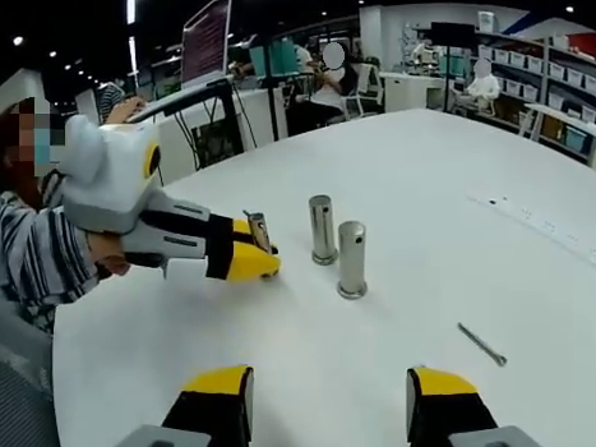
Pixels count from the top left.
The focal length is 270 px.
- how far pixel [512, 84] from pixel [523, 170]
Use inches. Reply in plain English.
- About 186.1 in, straight-line.
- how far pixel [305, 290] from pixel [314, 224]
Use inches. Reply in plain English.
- About 2.3 in, straight-line.
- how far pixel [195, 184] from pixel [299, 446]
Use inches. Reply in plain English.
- About 18.0 in, straight-line.
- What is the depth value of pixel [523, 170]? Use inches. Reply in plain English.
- Roughly 16.0 in.
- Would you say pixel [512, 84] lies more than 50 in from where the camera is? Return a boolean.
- true
